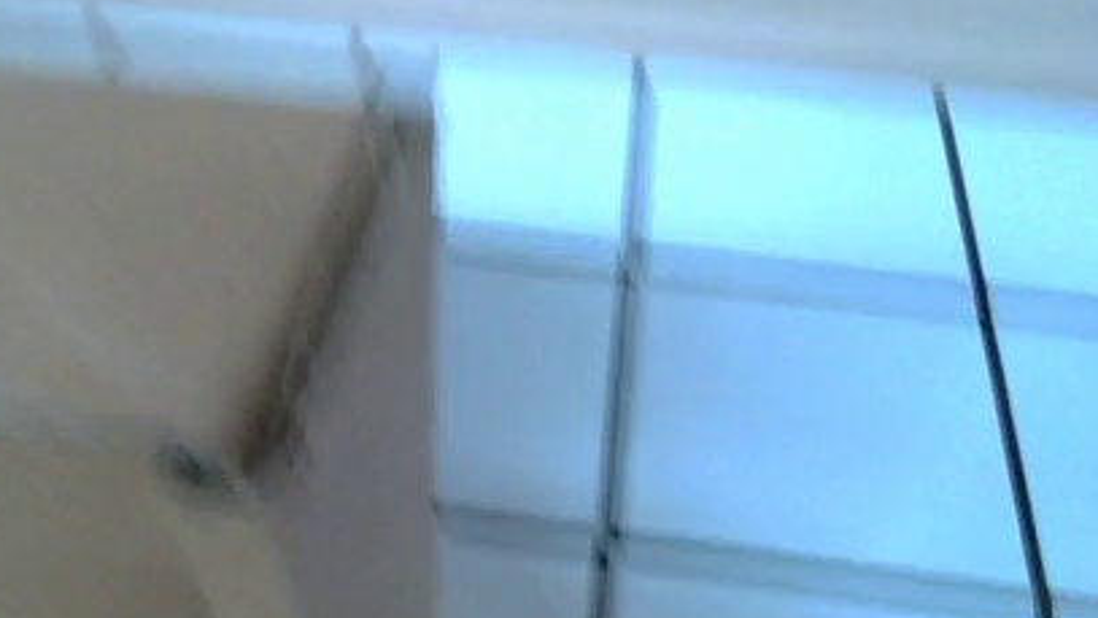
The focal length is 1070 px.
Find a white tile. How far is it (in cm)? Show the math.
Position in the image: (834, 433)
Edge pixels: (635, 416), (1003, 454)
Apparent span = √((1003 - 635)² + (454 - 416)²) = 370 px
True span ≈ 9.3 cm
Depth = focal length · true span / apparent span = 1070 · 9.3 / 370 = 26.9 cm
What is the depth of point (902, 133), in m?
0.35
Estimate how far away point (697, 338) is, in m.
0.29
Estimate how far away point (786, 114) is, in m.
0.36
